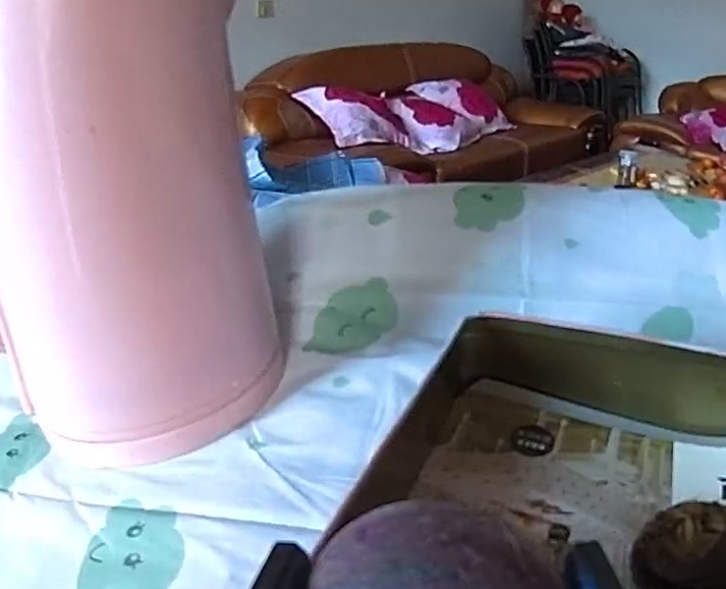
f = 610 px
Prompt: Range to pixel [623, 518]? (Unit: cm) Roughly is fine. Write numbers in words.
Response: Twenty centimetres

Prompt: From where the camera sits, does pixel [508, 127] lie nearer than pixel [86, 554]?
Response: No

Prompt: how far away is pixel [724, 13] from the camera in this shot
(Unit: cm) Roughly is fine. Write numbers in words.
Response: Three hundred twenty-nine centimetres

